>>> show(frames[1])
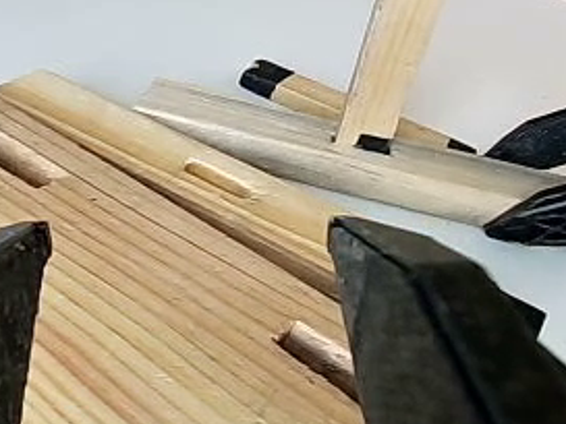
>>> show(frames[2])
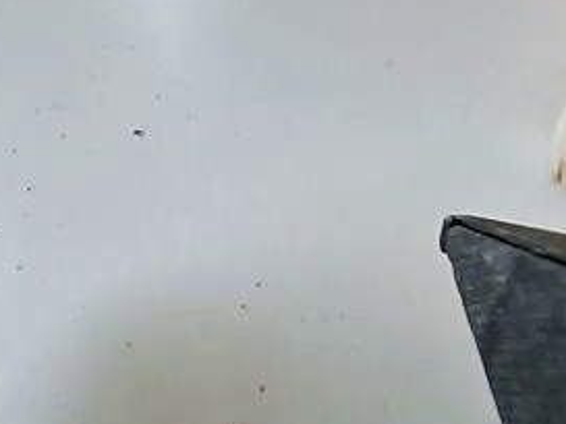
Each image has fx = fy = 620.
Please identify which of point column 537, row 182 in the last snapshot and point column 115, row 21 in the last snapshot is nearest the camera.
point column 537, row 182 in the last snapshot
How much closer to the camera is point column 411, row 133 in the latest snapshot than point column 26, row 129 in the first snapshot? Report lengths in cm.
6.9
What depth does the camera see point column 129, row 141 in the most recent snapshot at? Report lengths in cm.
16.2
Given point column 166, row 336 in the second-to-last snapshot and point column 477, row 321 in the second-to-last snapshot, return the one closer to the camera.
point column 477, row 321 in the second-to-last snapshot
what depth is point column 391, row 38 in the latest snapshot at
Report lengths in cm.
19.6
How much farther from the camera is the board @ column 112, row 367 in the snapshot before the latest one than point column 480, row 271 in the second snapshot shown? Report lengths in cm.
7.4
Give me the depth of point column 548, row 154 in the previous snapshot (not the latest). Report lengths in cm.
33.7
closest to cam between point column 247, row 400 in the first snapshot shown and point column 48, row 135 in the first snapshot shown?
point column 247, row 400 in the first snapshot shown
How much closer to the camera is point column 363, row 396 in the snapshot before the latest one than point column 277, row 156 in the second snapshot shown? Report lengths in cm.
6.7
